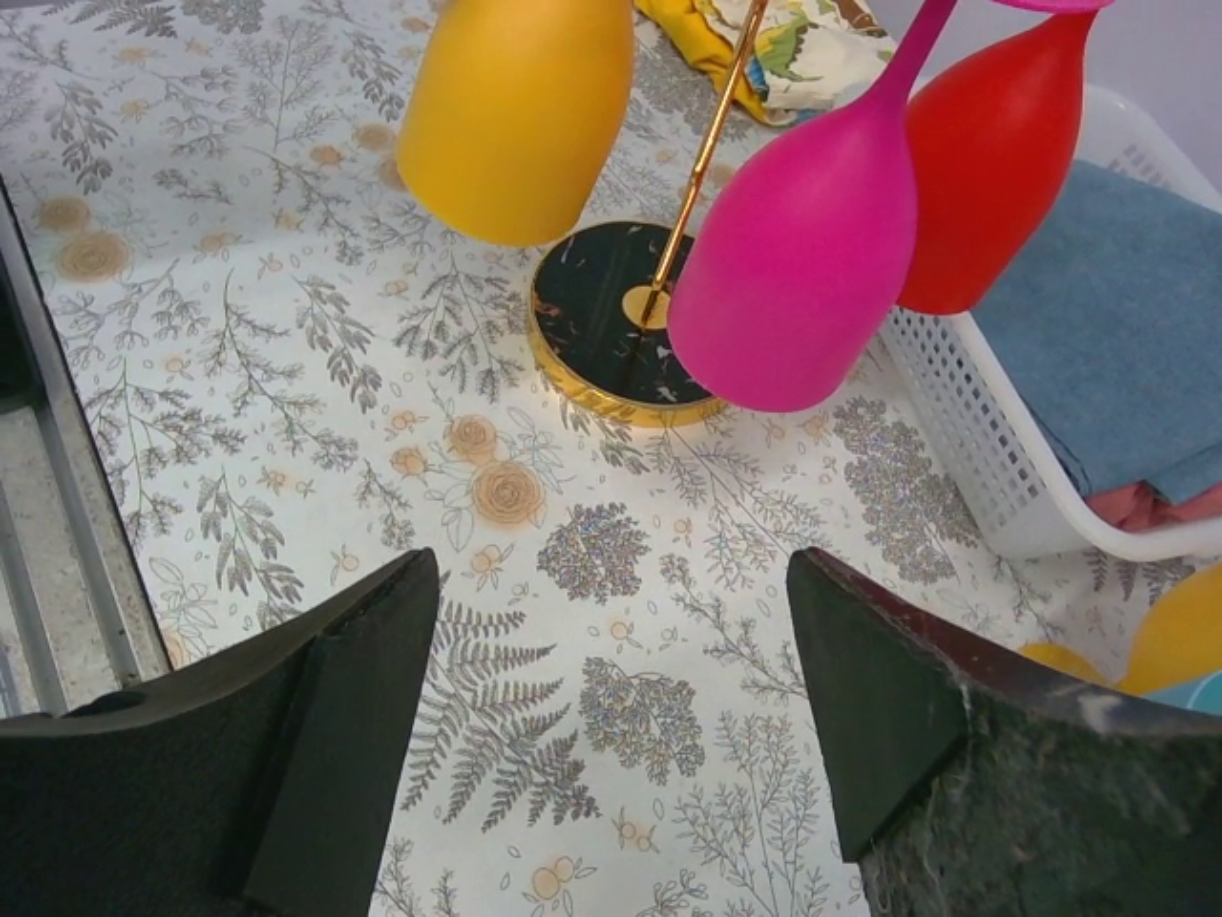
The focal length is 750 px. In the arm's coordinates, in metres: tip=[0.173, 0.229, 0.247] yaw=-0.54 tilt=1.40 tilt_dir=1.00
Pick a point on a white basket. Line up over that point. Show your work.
White basket: at (986, 438)
Where the gripper would land: (533, 757)
Offset right in the picture ≈ 0.242 m
Offset up in the picture ≈ 0.168 m
Picture right, in the arm's axes = (cos(yaw), sin(yaw)) = (cos(-0.54), sin(-0.54)) = (0.858, -0.514)
Picture up, in the arm's axes = (-sin(yaw), cos(yaw)) = (0.514, 0.858)
Move = offset right * picture right + offset up * picture up = 0.242 * (0.858, -0.514) + 0.168 * (0.514, 0.858) = (0.294, 0.020) m
Target = tip + move = (0.173, 0.229) + (0.294, 0.020) = (0.467, 0.249) m
Length of the move = sqrt(0.294^2 + 0.020^2) = 0.295 m
Lined up already (within 0.02 m)? 0.295 >= 0.02, so no
